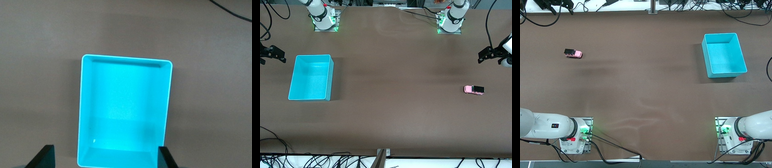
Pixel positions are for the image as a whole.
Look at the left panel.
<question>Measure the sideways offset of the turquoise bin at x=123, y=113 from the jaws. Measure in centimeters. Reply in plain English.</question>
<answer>Probably 3.0 centimetres to the right.</answer>
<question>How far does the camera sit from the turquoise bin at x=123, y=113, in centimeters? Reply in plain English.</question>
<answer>Looks like 58.7 centimetres.</answer>
